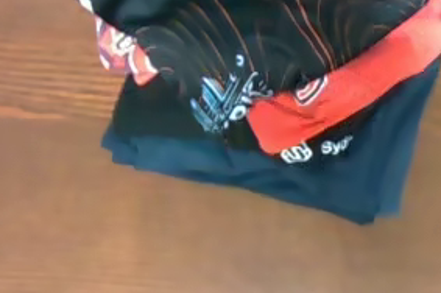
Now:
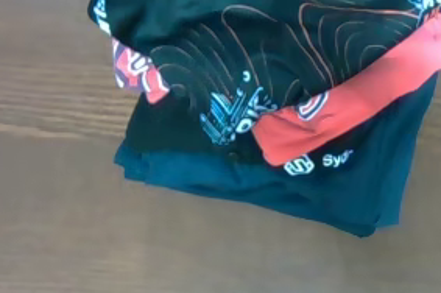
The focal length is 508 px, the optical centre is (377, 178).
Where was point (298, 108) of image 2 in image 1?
[295, 93]
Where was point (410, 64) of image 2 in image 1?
[414, 46]
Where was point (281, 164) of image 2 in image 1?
[277, 152]
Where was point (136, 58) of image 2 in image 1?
[121, 37]
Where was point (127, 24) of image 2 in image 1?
[109, 1]
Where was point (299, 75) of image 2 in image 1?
[297, 58]
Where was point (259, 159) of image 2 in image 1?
[254, 147]
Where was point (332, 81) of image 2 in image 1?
[332, 65]
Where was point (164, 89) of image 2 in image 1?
[152, 71]
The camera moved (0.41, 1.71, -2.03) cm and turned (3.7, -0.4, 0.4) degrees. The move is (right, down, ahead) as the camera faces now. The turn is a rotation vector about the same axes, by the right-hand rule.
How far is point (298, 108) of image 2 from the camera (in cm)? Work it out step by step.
Match in image 1: (295, 93)
Lens distortion: small
Corrected for the turn = (295, 93) rotated by (-3.7, 0.4, -0.4) degrees = (299, 127)
Parallax in y = 127 - 108 = 19 px
Pixels from centre = 127 - 178 = -51 px
Depth = (focal length · move down - pixels from centre · move ahead) / parallax = (508 · 1.71 - (-51) · (-2.03)) / 19 = (868.68 - 103.53) / 19 = 765.15 / 19 = 40.3 cm
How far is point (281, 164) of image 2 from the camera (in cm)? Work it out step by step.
Match in image 1: (277, 152)
Lens distortion: small
Corrected for the turn = (277, 152) rotated by (-3.7, 0.4, -0.4) degrees = (281, 186)
Parallax in y = 186 - 164 = 22 px
Pixels from centre = 186 - 178 = 8 px
Depth = (focal length · move down - pixels from centre · move ahead) / parallax = (508 · 1.71 - 8 · (-2.03)) / 22 = (868.68 - (-16.24)) / 22 = 884.92 / 22 = 40.2 cm
